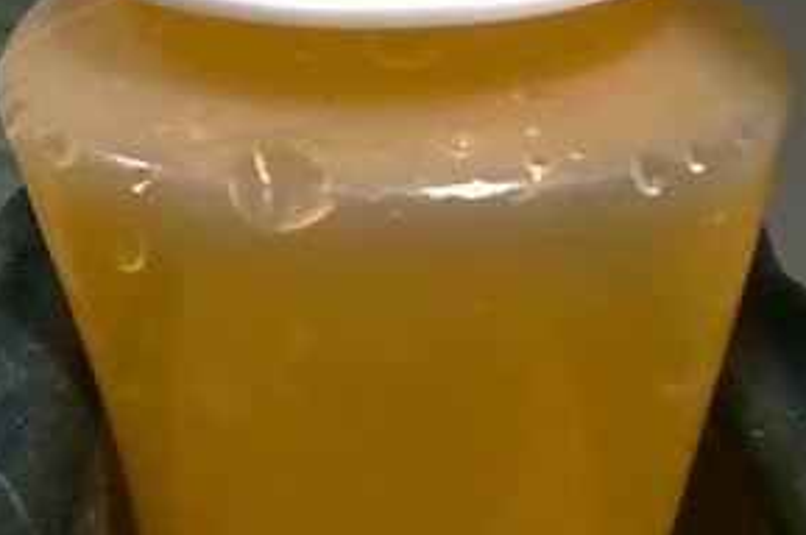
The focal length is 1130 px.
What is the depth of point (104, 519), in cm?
6.4
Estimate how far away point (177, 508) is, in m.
0.066
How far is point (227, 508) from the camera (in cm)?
6.4
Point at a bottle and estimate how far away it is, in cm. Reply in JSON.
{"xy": [391, 129], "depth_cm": 5.6}
